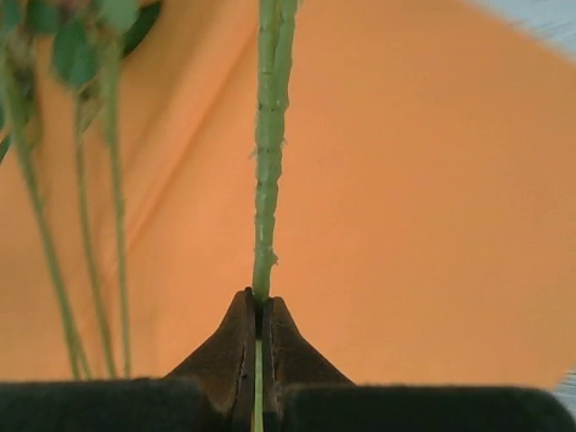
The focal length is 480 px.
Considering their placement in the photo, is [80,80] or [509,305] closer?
[509,305]

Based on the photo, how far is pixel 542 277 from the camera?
0.26m

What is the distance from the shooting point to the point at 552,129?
0.841ft

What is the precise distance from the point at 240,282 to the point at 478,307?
0.15 meters

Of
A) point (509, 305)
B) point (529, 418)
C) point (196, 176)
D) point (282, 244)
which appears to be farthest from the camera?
point (196, 176)

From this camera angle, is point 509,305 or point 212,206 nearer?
point 509,305

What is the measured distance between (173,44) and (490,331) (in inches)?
11.08

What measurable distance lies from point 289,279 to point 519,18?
198mm

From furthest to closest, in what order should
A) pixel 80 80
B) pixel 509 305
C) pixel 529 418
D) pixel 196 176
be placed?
pixel 80 80 > pixel 196 176 > pixel 509 305 > pixel 529 418

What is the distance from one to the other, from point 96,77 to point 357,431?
39.0cm

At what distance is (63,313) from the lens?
0.41 m

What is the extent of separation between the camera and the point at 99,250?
1.259 ft

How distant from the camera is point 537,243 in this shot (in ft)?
0.86

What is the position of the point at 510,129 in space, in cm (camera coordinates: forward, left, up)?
(26.4, -12.0, 4.6)

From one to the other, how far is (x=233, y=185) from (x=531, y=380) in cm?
21.7

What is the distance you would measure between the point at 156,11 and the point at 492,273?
0.936 feet

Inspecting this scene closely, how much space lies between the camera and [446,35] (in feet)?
0.90

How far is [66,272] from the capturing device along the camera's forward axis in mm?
401

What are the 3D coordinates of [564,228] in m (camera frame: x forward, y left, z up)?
(0.256, -0.145, -0.007)

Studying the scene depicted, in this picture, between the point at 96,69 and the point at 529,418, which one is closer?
the point at 529,418

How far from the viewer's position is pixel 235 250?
334mm

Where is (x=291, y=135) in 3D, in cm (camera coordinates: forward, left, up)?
(31.3, -0.2, 5.2)

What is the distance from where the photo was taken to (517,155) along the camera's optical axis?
263 mm
